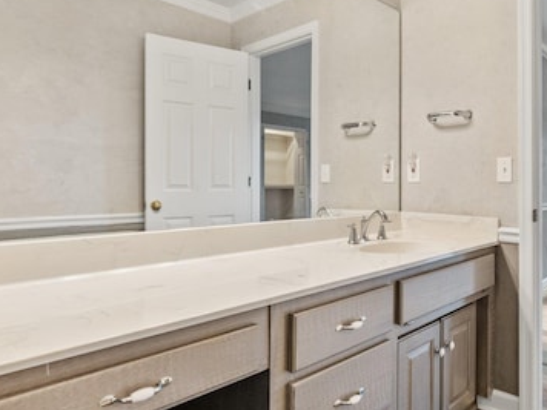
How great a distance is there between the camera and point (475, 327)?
1.90 meters

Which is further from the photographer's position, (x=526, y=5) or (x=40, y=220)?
(x=526, y=5)

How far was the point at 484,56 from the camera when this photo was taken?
192 cm

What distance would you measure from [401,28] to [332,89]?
0.63 m

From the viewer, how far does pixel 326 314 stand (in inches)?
48.4

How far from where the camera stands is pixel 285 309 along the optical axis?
115 cm

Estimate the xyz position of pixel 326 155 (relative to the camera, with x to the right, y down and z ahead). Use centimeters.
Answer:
(26, -23, 207)

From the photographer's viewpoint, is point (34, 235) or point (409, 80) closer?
point (34, 235)

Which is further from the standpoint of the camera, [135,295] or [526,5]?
[526,5]

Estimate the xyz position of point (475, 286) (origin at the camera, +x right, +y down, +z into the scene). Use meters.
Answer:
(0.88, 0.35, 1.80)

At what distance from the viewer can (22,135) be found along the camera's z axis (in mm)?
1286

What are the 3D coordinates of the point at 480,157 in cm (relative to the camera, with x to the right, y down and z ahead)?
(99, -23, 196)

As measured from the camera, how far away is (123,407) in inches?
36.3

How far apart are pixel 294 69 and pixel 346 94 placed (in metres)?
0.35

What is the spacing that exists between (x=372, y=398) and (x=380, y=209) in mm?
1124

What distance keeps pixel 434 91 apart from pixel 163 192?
1.43m

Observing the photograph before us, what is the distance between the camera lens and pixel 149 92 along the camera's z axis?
149 centimetres

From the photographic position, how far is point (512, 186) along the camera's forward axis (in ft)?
6.06

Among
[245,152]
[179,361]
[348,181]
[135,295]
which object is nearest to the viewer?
[179,361]

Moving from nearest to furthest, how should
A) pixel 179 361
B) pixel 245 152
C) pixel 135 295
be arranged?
pixel 179 361 < pixel 135 295 < pixel 245 152

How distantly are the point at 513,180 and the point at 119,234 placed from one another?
5.25 feet

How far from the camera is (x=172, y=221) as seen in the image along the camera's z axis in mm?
1586

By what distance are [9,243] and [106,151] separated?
339 millimetres
